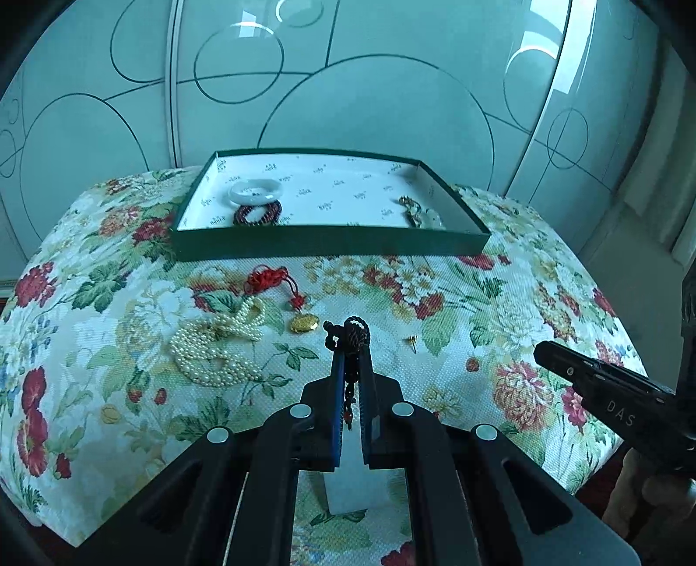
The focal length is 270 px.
I need to know which of the spot at x=273, y=232 and the spot at x=383, y=99 is farther from the camera.
A. the spot at x=383, y=99
B. the spot at x=273, y=232
A
I need to know which of the spot at x=367, y=370 and the spot at x=245, y=336 is farther from the camera.
A. the spot at x=245, y=336
B. the spot at x=367, y=370
A
I need to know which of the spot at x=510, y=323 and the spot at x=290, y=68 is farther from the camera.
A. the spot at x=290, y=68
B. the spot at x=510, y=323
A
What's the distance from my viewpoint to the spot at x=191, y=286?
A. 423 millimeters
B. 893 millimeters
C. 95 millimeters
D. 200 millimeters
D
Next, the distance between the spot at x=191, y=286 and the spot at x=290, y=68.
A. 365 millimeters
B. 177 millimeters
A
From the spot at x=383, y=99, how far is the spot at x=367, y=370?
A. 449 millimeters
B. 3919 millimeters
C. 1903 millimeters
D. 924 millimeters
A
